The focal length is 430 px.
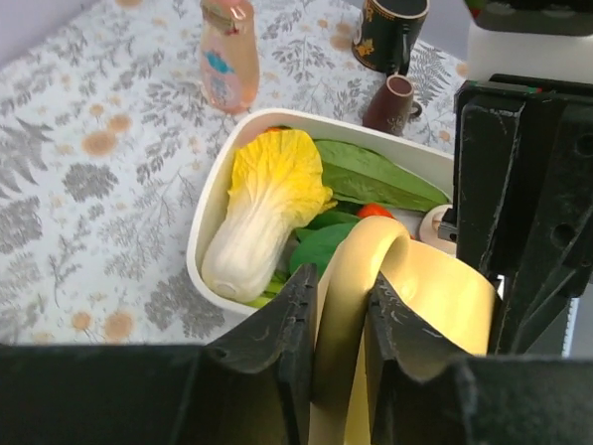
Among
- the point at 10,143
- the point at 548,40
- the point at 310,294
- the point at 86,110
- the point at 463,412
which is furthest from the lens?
the point at 86,110

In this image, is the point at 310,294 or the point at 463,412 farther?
the point at 310,294

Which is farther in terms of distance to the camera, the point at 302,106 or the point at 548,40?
the point at 302,106

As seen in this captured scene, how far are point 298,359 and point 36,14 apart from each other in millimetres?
741

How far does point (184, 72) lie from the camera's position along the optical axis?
0.673 metres

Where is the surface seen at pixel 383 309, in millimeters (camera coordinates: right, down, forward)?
(21, 21, 101)

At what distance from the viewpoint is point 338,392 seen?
0.379 ft

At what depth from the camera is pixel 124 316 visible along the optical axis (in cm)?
49.8

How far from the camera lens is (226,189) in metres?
0.530

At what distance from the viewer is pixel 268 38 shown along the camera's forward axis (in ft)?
2.402

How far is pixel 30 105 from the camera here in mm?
611

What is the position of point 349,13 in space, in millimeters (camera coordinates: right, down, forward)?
(100, -393, 793)

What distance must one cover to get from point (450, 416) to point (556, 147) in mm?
133

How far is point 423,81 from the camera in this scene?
734 mm

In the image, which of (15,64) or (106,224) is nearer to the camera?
(106,224)

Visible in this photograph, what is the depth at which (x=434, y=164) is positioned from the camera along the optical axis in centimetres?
56.7

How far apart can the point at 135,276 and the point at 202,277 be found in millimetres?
112

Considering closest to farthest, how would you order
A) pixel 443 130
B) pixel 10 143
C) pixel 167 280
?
pixel 167 280
pixel 10 143
pixel 443 130

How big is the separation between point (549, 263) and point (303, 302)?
10.0cm

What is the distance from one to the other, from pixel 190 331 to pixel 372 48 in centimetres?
52.0

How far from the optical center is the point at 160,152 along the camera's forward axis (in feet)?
1.974

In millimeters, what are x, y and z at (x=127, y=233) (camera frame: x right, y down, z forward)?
(-202, 14, 543)

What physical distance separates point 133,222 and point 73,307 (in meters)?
0.117
